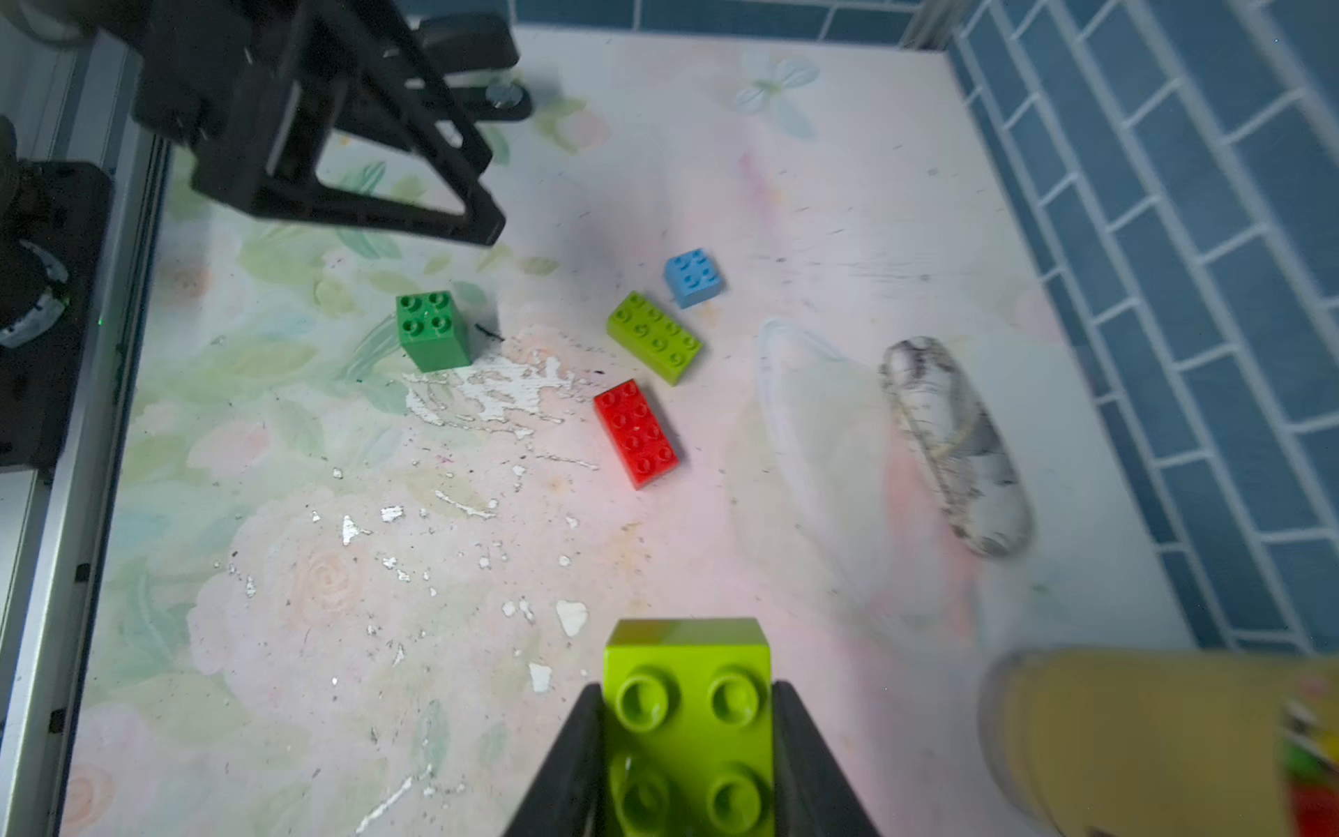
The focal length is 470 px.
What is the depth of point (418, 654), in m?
0.268
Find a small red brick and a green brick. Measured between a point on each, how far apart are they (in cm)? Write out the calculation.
Small red brick: at (625, 413), depth: about 31.4 cm
Green brick: at (644, 329), depth: about 33.5 cm
Gap in the image plane: about 5.8 cm
Depth gap = 33.5 - 31.4 = 2.1 cm
Distance = sqrt(gap in the image plane^2 + depth gap^2) = sqrt(5.8^2 + 2.1^2) = 6.2 cm
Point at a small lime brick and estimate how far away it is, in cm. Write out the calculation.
Pixel: (685, 669)
Edge pixels: (604, 730), (772, 726)
Size in pixels = sqrt((772 - 604)^2 + (730 - 726)^2) = 168 px
Actual size: about 2.8 cm
Distance from the camera = focal length * actual size / size in pixels = 470 * 2.8 / 168 = 7.8 cm
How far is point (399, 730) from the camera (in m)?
0.256
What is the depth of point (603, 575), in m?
0.299
